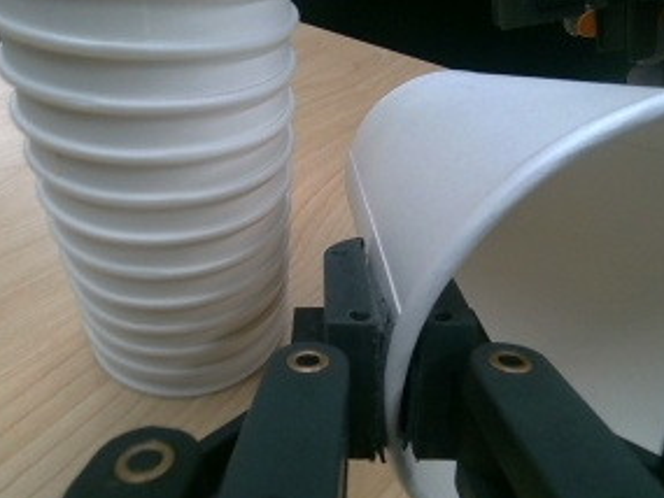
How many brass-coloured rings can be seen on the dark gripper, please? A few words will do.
Three brass-coloured rings

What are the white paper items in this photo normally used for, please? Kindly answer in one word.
Drinking

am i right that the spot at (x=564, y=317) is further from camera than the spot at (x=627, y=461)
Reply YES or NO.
YES

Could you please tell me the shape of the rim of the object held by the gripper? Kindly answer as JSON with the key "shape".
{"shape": "round"}

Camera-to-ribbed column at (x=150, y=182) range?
About 14.1 cm

